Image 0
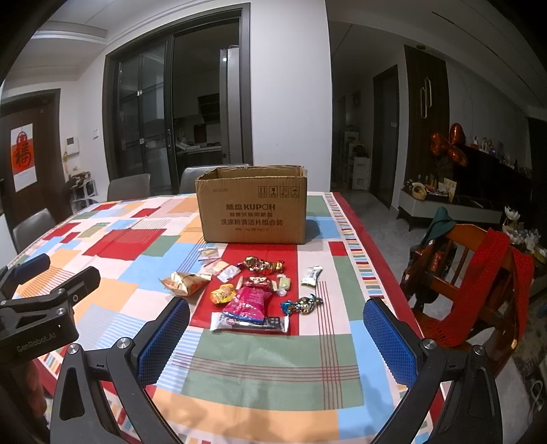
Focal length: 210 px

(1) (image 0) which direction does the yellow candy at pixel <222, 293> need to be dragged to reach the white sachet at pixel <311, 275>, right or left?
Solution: right
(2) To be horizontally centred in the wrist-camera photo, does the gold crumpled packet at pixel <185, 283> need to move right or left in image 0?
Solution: right
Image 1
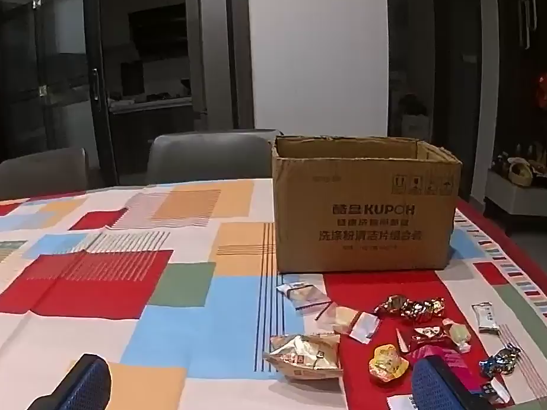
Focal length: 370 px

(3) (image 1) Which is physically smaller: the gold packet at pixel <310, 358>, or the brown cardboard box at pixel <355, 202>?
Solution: the gold packet
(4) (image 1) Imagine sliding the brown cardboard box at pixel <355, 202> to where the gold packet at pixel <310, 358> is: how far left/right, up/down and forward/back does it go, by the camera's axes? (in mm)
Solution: 71 mm left, 146 mm down, 127 mm back
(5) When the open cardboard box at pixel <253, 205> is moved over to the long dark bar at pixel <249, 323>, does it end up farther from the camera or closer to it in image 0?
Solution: closer
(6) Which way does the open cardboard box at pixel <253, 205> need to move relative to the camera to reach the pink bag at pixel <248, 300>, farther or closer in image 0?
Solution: closer
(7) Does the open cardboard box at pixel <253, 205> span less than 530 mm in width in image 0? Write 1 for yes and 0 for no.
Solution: 1
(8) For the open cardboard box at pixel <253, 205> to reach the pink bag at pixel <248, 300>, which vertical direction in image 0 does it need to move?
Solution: down
